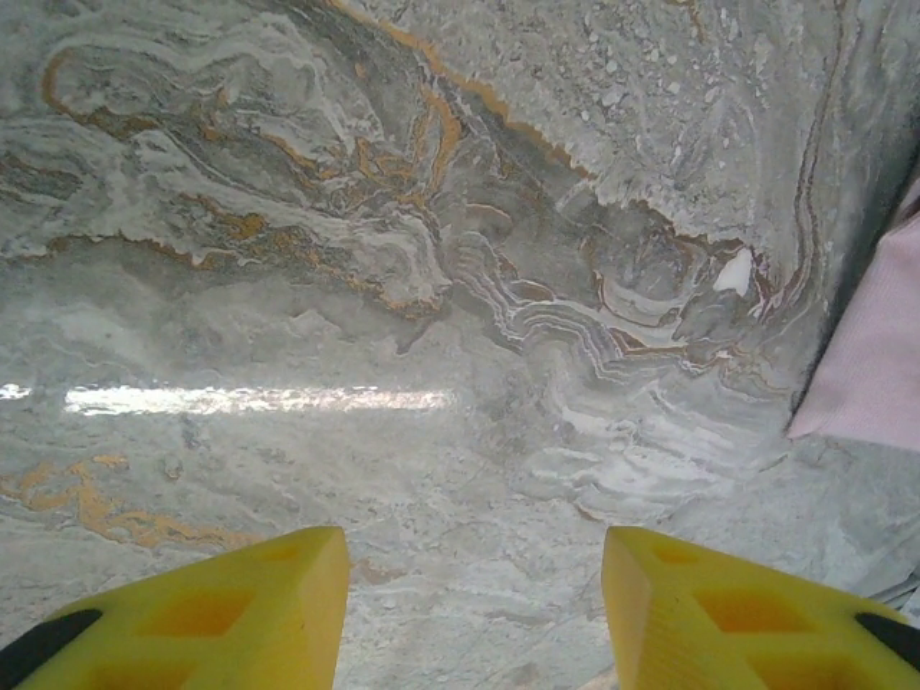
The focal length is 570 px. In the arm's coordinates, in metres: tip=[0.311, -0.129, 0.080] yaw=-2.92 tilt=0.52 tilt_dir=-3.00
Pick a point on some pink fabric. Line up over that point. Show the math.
Pink fabric: pixel (864, 394)
Where the gripper would land: (343, 374)
Offset right in the image ≈ 0.280 m
Offset up in the image ≈ -0.093 m
Image right, in the arm's axes = (cos(yaw), sin(yaw)) = (cos(-2.92), sin(-2.92)) = (-0.976, -0.220)
Image up, in the arm's axes = (-sin(yaw), cos(yaw)) = (0.220, -0.976)
Move = offset right · image right + offset up · image up = 0.280 · (-0.976, -0.220) + (-0.093) · (0.220, -0.976) = (-0.294, 0.029) m
New position = tip + move = (0.311, -0.129) + (-0.294, 0.029) = (0.017, -0.100) m
Distance to move = √((-0.294)² + 0.029²) = 0.295 m
Lined up before moving (within 0.02 m)? 0.295 ≥ 0.02, so no
